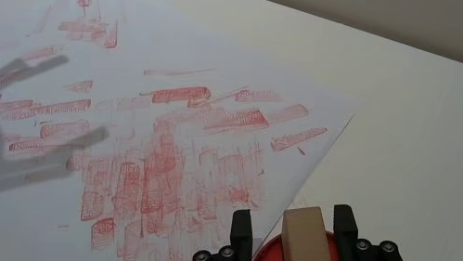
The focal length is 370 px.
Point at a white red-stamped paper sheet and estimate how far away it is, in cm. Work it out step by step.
Pixel: (138, 127)
Opposite edges: (23, 248), (219, 35)
Size in pixels = sqrt((219 - 23)**2 + (248 - 35)**2) = 289 px
Real size ~ 20.7 cm
Depth = focal length * real size / size in pixels = 370 * 20.7 / 289 = 26.5 cm
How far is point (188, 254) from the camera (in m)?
0.204
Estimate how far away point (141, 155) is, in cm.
24.1
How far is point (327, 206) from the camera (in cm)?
22.9
